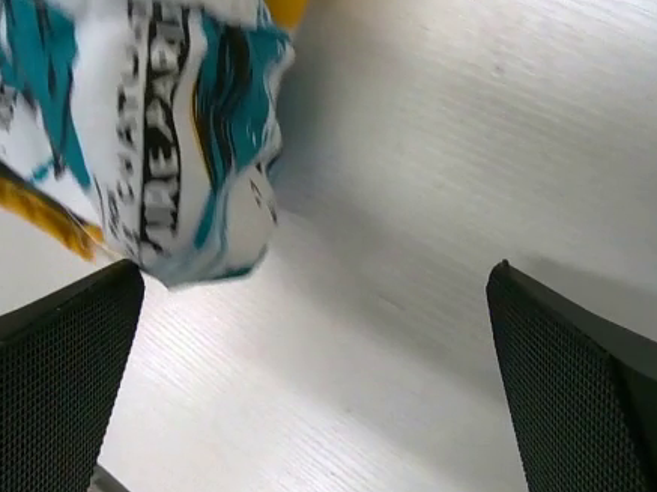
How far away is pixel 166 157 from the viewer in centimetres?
11.5

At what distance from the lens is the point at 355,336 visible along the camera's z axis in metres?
0.212

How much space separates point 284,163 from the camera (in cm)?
20.0

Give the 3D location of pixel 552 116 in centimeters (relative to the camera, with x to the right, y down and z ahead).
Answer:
(5.8, -3.4, 15.0)

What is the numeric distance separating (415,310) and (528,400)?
0.242ft

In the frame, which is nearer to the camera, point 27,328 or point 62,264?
point 27,328

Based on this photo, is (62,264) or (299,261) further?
(62,264)

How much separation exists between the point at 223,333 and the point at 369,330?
7.2 cm

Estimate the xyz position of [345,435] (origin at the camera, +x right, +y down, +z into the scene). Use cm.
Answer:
(0.6, 7.3, 23.3)

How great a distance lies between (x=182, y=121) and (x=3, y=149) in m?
0.045

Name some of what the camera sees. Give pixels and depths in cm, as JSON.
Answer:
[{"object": "shorts", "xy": [127, 66], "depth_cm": 10.5}]

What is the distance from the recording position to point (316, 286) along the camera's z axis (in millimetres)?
213

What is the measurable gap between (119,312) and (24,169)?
3.8 centimetres

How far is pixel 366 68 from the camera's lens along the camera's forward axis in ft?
0.563

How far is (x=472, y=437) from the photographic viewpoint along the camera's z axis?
20.1cm

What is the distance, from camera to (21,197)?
0.460ft

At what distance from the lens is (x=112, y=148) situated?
11.2 cm

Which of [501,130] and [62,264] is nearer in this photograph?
[501,130]
